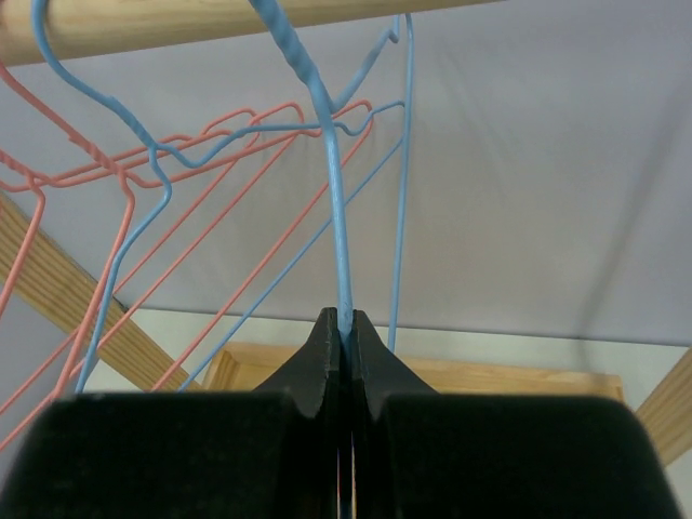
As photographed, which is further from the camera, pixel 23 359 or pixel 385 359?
pixel 23 359

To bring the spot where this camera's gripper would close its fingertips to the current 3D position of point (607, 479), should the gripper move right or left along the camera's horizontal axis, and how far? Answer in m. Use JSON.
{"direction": "right", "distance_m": 0.020}

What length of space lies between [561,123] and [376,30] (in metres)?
0.180

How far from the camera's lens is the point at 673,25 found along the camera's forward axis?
300 millimetres

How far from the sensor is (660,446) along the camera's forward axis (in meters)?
0.351

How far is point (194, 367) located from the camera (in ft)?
2.348

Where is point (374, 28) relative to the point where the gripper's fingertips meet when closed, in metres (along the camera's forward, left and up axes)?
(0.186, -0.021, 0.207)

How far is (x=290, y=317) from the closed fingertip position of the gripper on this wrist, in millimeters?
604

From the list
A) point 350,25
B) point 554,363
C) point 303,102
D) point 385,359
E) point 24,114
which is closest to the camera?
point 385,359

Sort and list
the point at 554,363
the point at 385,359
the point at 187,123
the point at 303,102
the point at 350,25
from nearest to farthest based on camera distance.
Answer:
1. the point at 385,359
2. the point at 350,25
3. the point at 303,102
4. the point at 187,123
5. the point at 554,363

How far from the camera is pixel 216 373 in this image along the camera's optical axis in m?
0.648

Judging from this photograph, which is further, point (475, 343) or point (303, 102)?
point (475, 343)

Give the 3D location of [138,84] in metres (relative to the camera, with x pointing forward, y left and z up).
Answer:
(0.417, 0.210, 0.178)

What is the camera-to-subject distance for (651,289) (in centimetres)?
51.4

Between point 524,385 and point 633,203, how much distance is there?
0.266m

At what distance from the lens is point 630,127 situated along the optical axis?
1.187ft

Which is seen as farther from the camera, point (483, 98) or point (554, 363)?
point (554, 363)

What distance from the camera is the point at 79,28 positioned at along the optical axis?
0.158 metres

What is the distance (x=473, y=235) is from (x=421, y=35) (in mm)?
238

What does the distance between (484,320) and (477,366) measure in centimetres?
8.4

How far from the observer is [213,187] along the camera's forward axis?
50.1 cm

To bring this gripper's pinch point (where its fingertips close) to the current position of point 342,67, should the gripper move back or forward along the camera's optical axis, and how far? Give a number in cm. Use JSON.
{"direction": "forward", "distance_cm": 21.7}

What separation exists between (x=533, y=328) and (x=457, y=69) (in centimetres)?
41.9

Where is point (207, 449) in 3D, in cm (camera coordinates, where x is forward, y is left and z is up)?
(3.2, 1.1, -1.4)

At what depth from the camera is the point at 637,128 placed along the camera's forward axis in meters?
0.362

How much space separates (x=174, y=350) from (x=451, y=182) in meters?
0.567

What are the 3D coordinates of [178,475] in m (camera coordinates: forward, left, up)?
(0.031, 0.012, -0.015)
